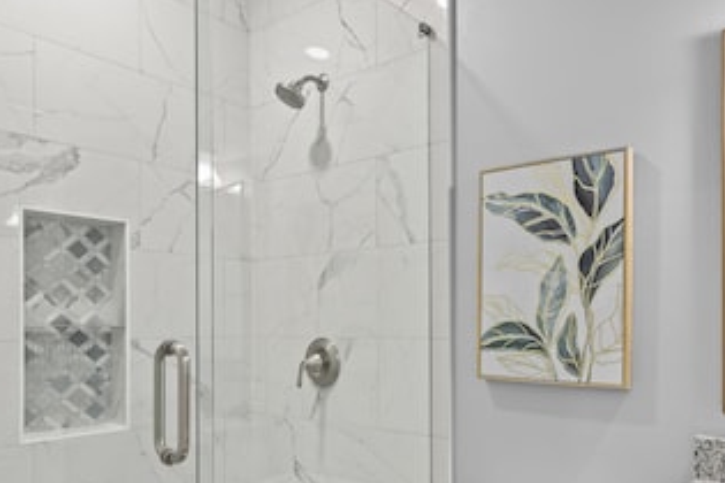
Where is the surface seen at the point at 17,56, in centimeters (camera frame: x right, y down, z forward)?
(-75, -40, 175)

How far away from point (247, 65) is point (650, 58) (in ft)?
3.28

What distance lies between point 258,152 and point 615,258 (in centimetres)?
94

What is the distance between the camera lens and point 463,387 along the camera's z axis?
1.81 meters

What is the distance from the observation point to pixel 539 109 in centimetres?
170

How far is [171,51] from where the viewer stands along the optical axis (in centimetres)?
187

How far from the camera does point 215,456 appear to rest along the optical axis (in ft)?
5.57

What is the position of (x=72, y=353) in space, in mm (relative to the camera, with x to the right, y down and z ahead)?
(-660, 277, 1711)

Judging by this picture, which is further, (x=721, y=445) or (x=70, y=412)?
(x=70, y=412)

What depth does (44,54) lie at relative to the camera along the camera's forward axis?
1.79 meters

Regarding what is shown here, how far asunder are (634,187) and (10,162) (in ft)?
4.67

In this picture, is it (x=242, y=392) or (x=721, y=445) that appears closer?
(x=721, y=445)

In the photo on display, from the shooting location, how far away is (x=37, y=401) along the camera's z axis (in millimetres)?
1684

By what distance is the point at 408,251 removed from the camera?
192cm

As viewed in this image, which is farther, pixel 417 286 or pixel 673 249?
pixel 417 286

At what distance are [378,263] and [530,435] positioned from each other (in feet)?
2.11

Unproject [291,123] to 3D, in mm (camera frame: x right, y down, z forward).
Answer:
(-165, -300, 1850)

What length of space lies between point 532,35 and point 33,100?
3.96ft

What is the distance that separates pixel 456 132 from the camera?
1.91 metres

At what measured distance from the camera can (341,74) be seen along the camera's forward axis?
6.30 ft

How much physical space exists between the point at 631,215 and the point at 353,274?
0.78 metres
